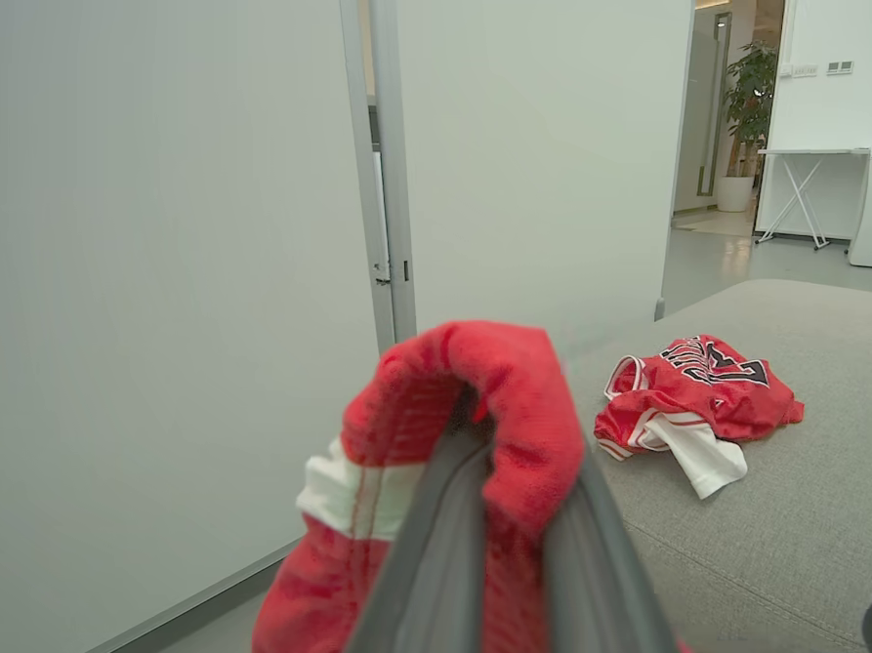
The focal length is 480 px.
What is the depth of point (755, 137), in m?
3.962
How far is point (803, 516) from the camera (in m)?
0.428
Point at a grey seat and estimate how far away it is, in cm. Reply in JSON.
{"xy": [851, 515], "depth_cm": 42.5}
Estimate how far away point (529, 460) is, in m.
0.072
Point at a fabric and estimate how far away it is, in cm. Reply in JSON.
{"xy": [695, 396], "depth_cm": 47.1}
